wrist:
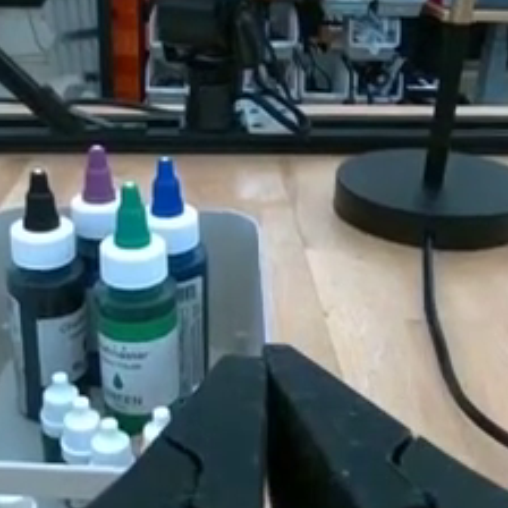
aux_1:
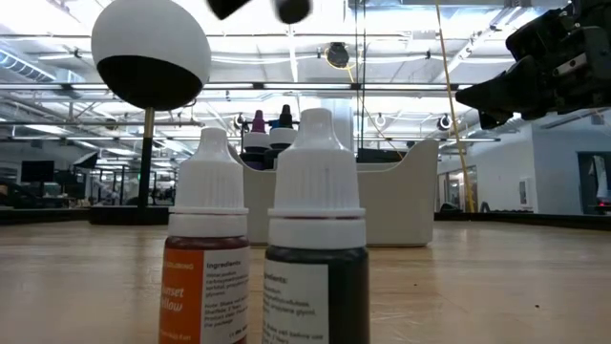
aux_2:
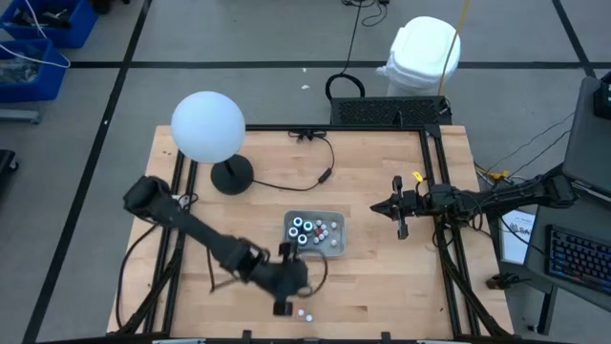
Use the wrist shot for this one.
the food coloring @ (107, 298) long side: 9.9 centimeters
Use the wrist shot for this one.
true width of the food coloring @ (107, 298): 3.4 centimeters
